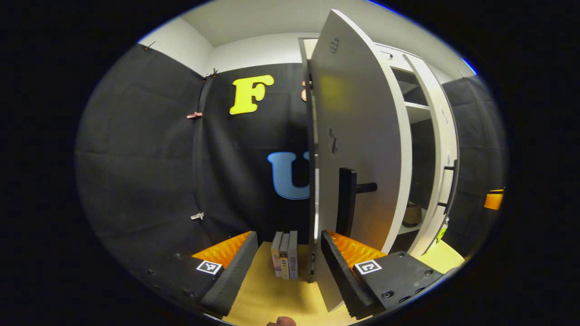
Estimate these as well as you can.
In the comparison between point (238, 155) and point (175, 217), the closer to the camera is point (175, 217).
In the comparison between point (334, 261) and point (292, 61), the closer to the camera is point (334, 261).
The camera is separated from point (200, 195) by 30.7 inches.
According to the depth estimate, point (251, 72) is 33.2 inches from the camera.
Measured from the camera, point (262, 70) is 33.2 inches away.
